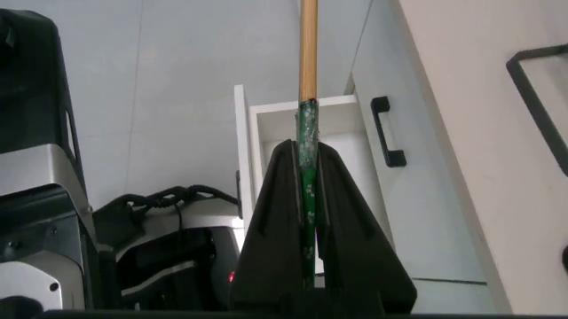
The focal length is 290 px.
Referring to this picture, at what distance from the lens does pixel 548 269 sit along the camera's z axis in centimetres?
22.8

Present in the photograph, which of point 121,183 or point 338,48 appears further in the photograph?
point 121,183

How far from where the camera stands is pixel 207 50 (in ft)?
4.29

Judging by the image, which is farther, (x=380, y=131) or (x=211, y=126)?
(x=211, y=126)

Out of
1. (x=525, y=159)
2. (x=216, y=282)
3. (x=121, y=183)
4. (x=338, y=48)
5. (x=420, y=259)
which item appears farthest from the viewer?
(x=121, y=183)

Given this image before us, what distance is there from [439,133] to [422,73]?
0.07 metres

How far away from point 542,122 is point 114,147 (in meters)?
1.31

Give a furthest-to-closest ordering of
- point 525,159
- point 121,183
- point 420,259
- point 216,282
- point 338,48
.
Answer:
point 121,183 > point 216,282 > point 338,48 > point 420,259 > point 525,159

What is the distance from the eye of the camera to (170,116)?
3.969 feet

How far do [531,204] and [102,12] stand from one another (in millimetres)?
1826

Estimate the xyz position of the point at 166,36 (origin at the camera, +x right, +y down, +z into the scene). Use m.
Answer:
(-0.547, -0.577, 1.356)

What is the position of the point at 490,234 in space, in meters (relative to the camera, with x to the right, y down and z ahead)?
(0.172, 0.063, 0.237)

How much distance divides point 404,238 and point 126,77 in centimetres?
135.0

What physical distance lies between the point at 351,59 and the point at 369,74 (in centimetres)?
9.8

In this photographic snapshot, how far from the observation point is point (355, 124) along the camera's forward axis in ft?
2.08

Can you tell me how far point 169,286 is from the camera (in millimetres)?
767

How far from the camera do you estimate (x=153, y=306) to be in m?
0.75

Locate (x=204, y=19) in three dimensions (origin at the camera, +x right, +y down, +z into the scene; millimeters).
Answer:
(-371, -666, 1370)

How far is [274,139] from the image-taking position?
26.08 inches

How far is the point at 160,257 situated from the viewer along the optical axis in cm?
79.0

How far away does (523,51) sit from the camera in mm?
300

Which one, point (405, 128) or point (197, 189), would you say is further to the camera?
point (197, 189)

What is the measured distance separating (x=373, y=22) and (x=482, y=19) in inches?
5.13
